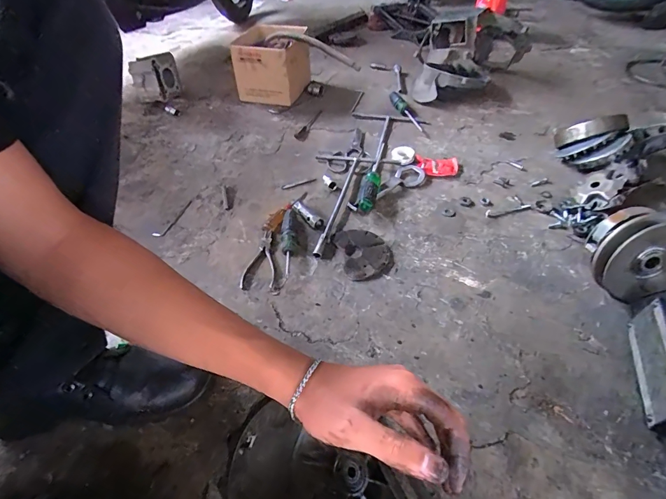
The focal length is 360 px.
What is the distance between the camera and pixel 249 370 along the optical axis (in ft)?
0.929

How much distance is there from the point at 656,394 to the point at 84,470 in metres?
0.616

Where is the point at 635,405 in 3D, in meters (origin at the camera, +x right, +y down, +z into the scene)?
(0.375, 0.193, 0.452)

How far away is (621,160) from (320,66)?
87.2 centimetres

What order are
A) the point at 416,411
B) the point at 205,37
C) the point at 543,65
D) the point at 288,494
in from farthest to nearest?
the point at 205,37 > the point at 543,65 > the point at 288,494 > the point at 416,411

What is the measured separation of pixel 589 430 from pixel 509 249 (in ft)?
0.959

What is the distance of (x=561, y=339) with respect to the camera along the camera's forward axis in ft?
1.698

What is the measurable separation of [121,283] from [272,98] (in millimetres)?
826

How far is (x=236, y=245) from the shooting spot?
0.661 metres

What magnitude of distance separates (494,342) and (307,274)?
0.302m

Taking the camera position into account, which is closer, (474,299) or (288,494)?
(288,494)

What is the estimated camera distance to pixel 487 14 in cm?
103.7

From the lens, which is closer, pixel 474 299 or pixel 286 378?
pixel 286 378

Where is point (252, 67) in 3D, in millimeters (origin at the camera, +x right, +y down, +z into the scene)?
(-211, -478, 954)

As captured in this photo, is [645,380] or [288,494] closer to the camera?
[288,494]

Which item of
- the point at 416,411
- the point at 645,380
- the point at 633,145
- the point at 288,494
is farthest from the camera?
the point at 633,145

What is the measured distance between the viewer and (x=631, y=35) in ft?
5.655

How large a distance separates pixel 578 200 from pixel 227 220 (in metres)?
0.669

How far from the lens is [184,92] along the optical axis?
1060 millimetres

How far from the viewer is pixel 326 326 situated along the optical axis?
0.542m

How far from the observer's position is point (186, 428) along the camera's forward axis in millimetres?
443

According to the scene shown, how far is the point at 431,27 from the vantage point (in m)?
1.072

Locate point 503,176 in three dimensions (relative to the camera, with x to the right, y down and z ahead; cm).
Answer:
(36.2, -15.4, 77.1)
